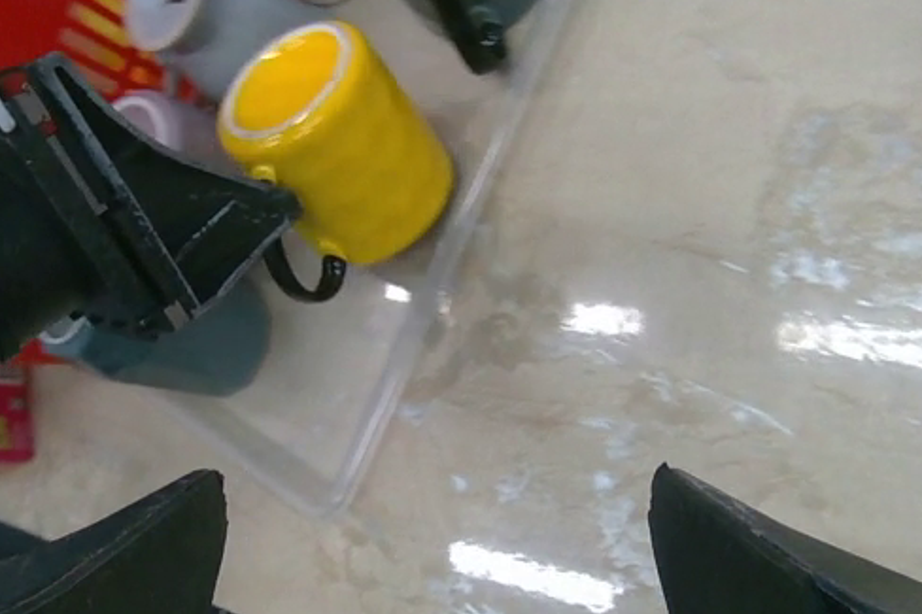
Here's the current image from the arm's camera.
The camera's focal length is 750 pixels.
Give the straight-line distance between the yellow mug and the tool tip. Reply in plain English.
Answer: Approximately 22.1 centimetres.
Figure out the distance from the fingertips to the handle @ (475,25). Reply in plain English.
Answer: 27.4 centimetres away.
